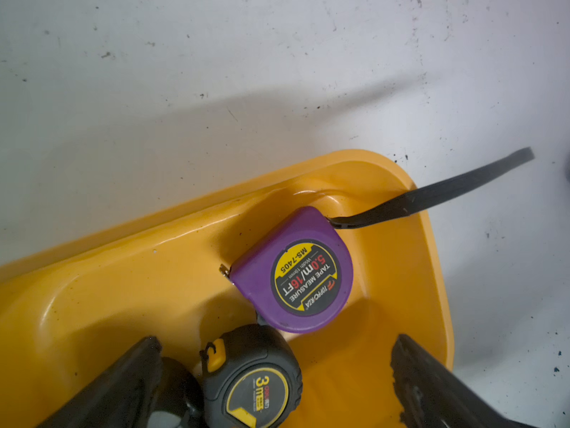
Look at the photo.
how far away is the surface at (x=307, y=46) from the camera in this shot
179 mm

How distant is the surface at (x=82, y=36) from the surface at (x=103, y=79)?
25 mm

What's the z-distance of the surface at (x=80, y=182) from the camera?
142 mm

